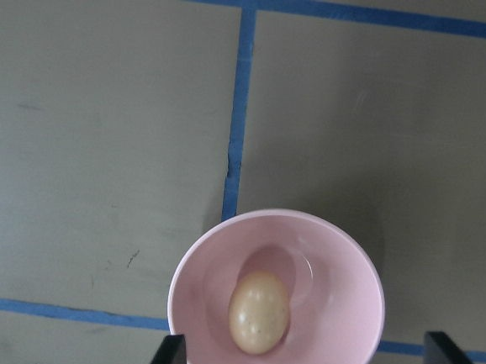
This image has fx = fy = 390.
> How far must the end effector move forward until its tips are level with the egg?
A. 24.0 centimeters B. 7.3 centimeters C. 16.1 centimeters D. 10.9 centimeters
D
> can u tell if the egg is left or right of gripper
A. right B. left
B
